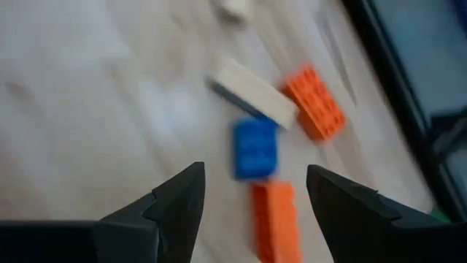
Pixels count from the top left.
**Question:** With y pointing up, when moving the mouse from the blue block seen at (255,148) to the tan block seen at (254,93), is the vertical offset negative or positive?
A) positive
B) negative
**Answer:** A) positive

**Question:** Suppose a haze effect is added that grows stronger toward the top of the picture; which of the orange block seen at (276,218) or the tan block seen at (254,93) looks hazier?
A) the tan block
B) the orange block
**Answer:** A) the tan block

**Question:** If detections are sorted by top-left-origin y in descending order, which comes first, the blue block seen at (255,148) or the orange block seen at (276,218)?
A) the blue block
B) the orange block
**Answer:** B) the orange block

